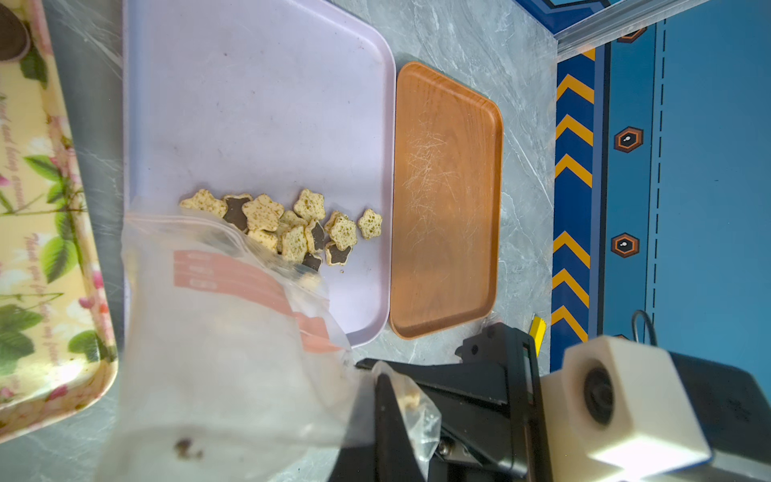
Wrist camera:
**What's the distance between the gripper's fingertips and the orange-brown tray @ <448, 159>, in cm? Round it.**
I estimate 33 cm.

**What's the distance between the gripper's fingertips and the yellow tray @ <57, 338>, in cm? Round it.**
I estimate 21 cm.

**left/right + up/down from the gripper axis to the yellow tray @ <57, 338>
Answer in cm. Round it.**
Go 19 cm left and 4 cm down.

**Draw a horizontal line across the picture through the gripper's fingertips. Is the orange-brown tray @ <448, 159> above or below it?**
The orange-brown tray @ <448, 159> appears above the gripper's fingertips in the picture.

